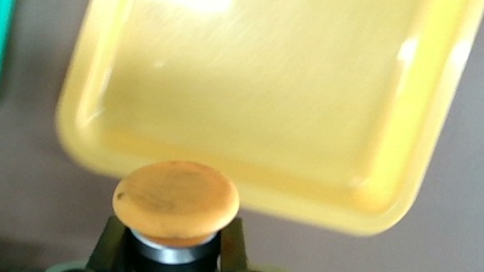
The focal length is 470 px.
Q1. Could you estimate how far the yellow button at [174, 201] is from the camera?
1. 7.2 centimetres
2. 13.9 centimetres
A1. 2

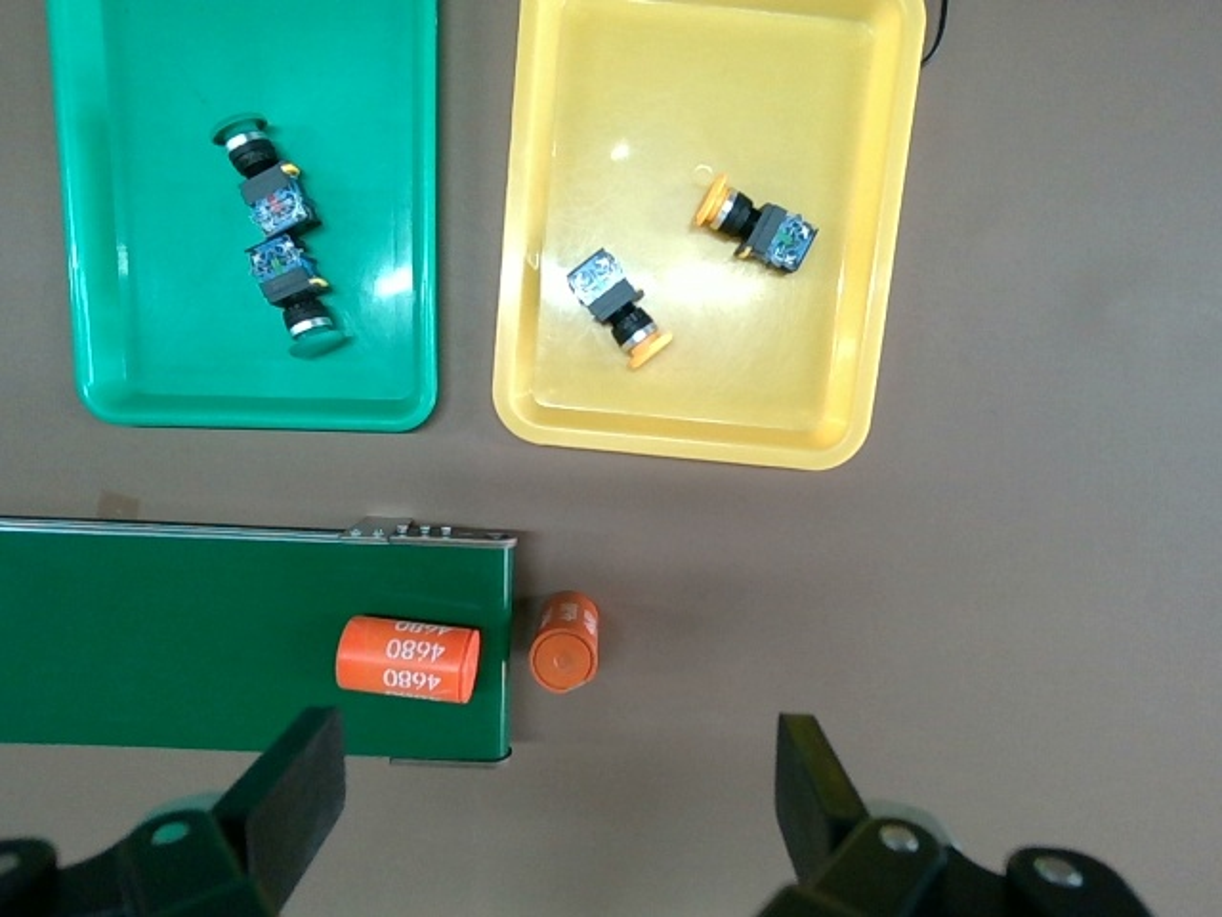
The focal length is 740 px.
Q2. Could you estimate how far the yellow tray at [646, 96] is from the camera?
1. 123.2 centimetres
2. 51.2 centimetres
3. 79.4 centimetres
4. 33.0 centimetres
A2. 2

